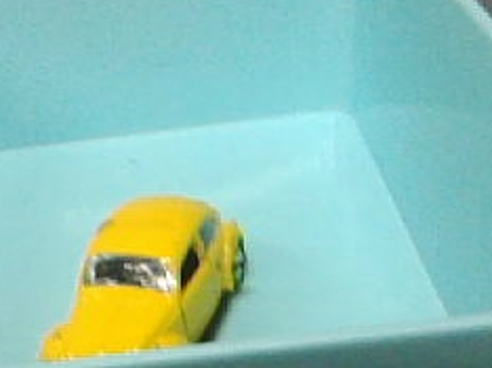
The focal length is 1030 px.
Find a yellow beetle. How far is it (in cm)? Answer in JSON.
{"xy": [162, 261], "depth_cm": 32.8}
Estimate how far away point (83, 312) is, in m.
0.327
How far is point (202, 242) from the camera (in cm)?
34.3
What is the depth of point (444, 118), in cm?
34.2
